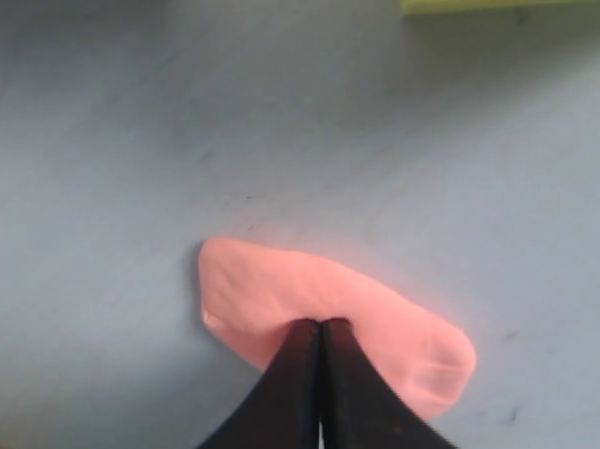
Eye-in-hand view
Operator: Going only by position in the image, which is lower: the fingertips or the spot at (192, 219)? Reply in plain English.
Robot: The fingertips are lower in the image.
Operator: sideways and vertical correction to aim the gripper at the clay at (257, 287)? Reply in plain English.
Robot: Shift 1.5 cm left and 1.7 cm up.
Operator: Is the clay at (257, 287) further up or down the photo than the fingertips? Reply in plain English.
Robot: In the photo, the clay at (257, 287) appears further up.
